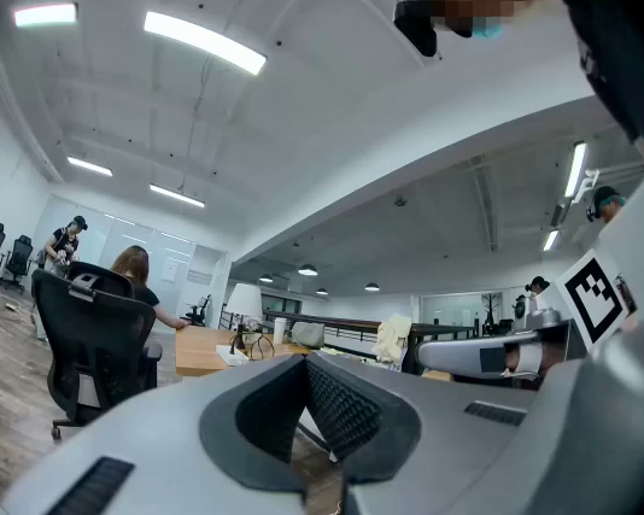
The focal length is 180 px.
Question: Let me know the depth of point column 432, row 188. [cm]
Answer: Around 265.2 cm.

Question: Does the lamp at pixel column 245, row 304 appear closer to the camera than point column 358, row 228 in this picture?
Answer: Yes

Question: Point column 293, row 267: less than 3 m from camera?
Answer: No

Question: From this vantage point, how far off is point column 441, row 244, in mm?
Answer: 4144 mm, roughly.

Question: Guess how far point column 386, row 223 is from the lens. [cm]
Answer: About 375.5 cm from the camera.

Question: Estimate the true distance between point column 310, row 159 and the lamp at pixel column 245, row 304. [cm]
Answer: Estimated: 263.7 cm.

